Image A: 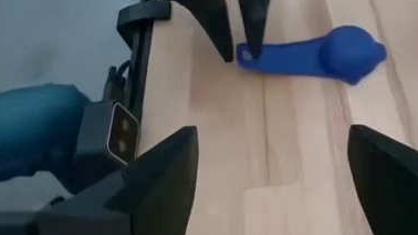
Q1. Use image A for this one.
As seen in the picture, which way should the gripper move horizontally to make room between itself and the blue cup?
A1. Left

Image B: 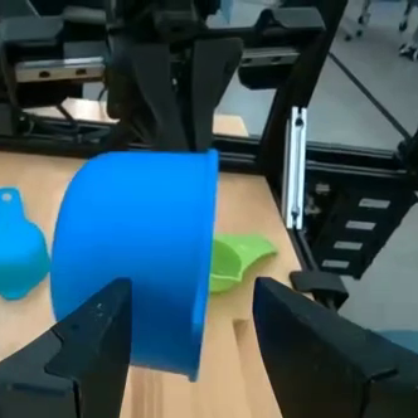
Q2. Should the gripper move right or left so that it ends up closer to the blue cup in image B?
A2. Left

